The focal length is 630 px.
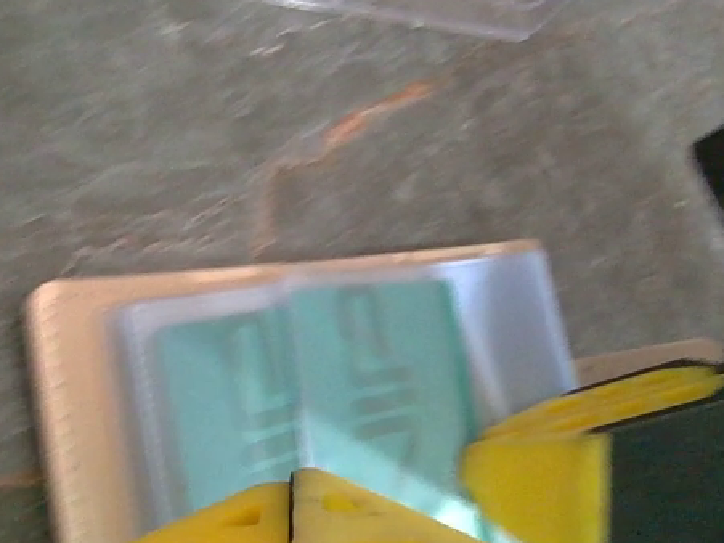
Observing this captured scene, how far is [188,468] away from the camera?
4.71 inches

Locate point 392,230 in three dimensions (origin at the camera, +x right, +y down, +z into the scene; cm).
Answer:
(0.8, -1.2, 18.4)

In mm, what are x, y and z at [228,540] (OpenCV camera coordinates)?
(-15, 31, 70)

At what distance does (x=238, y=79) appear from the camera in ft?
0.53

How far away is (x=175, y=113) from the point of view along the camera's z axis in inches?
5.75

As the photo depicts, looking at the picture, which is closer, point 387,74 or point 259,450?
point 259,450

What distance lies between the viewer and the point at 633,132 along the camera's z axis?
0.29 metres

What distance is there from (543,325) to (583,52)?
0.14 meters

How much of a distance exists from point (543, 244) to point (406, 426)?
0.10 metres

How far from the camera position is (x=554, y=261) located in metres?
0.23

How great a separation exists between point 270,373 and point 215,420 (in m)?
0.01

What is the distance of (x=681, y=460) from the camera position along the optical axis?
0.449 feet

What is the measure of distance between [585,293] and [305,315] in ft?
0.45

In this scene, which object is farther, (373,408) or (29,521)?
(373,408)

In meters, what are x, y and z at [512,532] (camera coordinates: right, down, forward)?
(0.036, 0.062, 0.154)

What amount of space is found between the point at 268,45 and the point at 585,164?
5.77 inches

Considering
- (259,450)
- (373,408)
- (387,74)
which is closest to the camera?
(259,450)

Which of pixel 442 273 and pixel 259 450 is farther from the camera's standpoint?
pixel 442 273

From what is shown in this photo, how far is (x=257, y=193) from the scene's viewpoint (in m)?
0.16

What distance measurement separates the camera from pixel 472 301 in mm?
184

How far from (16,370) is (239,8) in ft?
0.36

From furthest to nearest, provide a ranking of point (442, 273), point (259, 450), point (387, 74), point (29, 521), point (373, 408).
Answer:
point (387, 74) → point (442, 273) → point (373, 408) → point (259, 450) → point (29, 521)

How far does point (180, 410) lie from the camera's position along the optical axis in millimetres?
120
